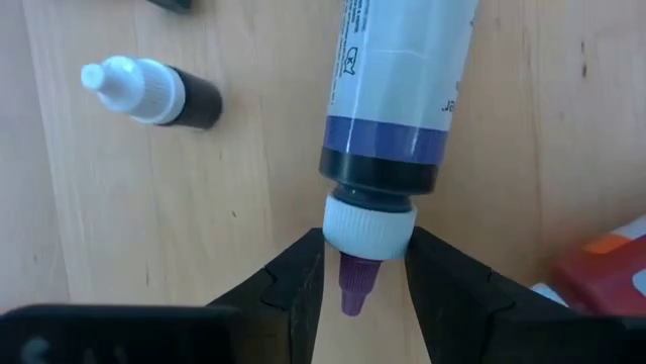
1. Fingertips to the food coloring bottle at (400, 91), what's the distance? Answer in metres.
0.053 metres, roughly.
